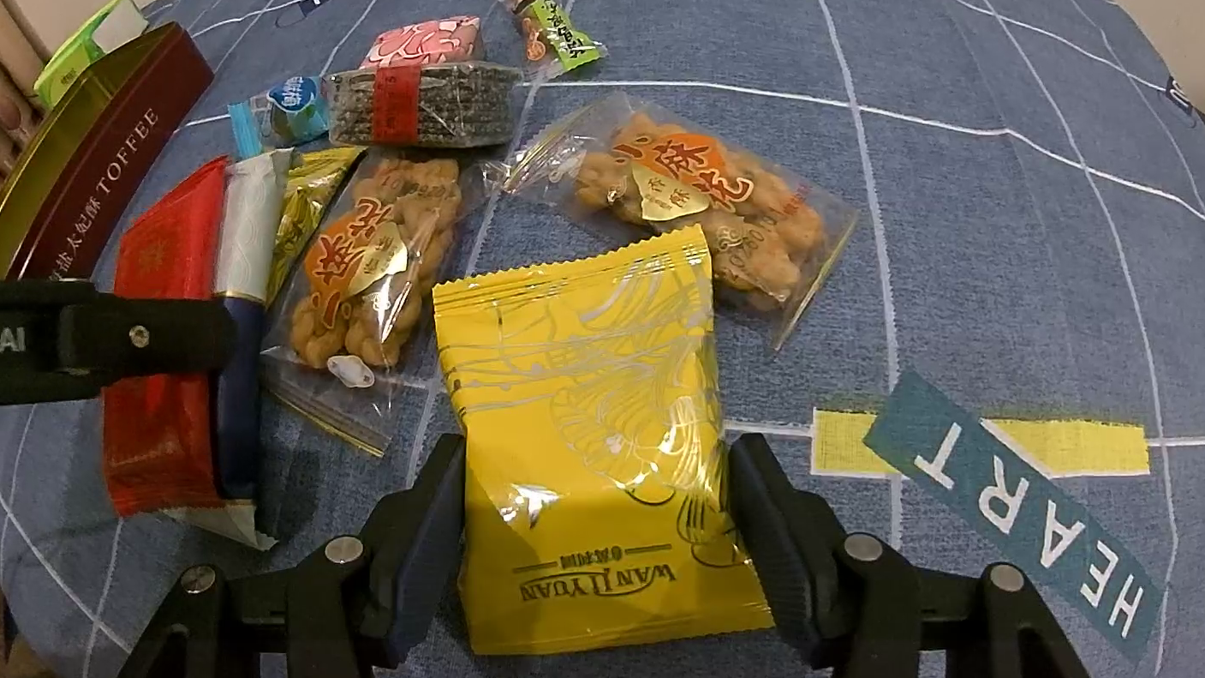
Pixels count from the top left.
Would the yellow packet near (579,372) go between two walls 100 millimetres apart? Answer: Yep.
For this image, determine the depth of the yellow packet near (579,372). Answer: ~11.6 centimetres.
